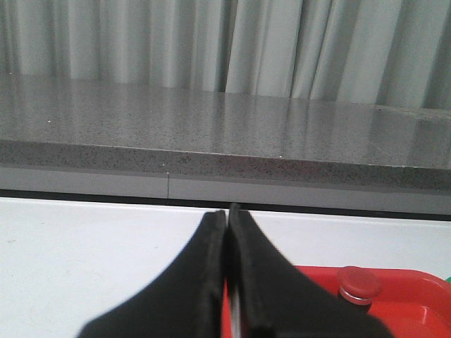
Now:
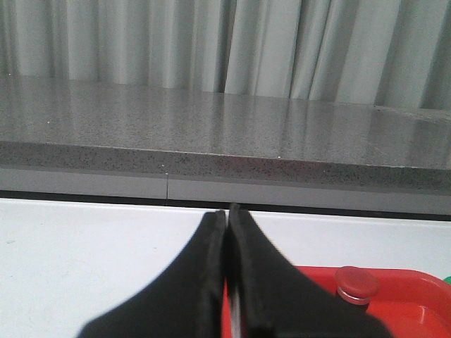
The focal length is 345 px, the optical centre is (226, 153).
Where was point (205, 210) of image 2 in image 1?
[205, 210]
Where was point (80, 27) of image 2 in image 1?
[81, 26]
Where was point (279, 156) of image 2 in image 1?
[280, 156]
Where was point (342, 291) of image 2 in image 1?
[344, 291]
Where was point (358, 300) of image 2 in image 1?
[360, 300]
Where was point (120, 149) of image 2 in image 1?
[121, 148]
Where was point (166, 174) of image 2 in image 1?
[167, 173]
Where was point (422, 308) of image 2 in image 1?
[424, 308]
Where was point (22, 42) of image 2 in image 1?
[23, 41]
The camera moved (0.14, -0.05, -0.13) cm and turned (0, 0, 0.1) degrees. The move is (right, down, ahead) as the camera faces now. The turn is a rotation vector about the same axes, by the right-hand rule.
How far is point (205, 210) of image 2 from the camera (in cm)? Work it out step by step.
Same point in image 1: (205, 210)
Lens distortion: small
With the camera's turn undone = (205, 210) rotated by (0, 0, -0.1) degrees = (205, 210)
Disparity in x = 205 − 205 = 0 px, too small to triangulate
Estimated depth ≈ 56.6 cm
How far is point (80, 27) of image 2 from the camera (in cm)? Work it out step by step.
Same point in image 1: (81, 26)
Lens distortion: small
With the camera's turn undone = (81, 26) rotated by (0, 0, -0.1) degrees = (81, 26)
Disparity in x = 81 − 80 = 1 px, too small to triangulate
Estimated depth ≈ 108.9 cm
